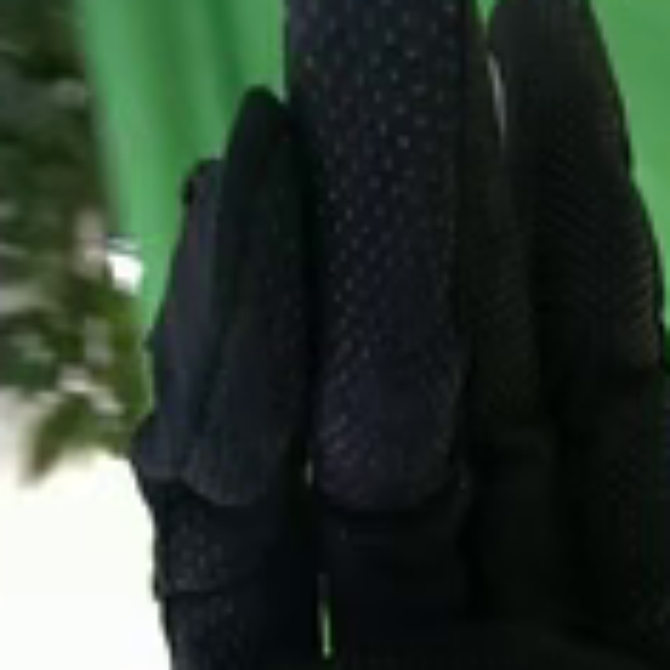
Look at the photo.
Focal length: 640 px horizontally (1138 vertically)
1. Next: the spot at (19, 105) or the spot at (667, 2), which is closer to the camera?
The spot at (667, 2).
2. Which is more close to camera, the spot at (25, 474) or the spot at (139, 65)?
The spot at (139, 65).
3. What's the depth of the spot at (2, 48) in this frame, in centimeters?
287 cm.
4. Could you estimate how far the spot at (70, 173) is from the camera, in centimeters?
290 cm.
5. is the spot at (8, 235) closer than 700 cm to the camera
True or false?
True.
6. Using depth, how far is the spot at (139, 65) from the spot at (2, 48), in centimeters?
188 cm.
